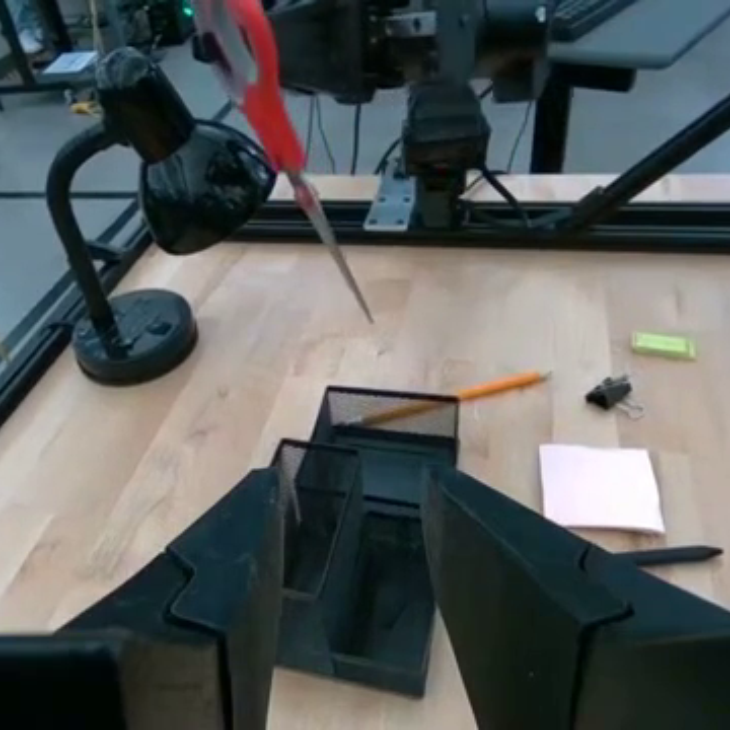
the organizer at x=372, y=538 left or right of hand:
right
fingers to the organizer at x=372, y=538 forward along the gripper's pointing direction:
289 millimeters
